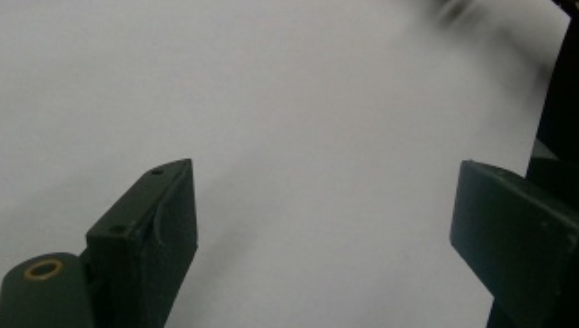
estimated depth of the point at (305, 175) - 0.190 meters
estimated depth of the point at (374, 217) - 0.195 meters
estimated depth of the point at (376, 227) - 0.192 meters
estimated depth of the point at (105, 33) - 0.184 meters
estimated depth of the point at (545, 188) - 0.301 meters
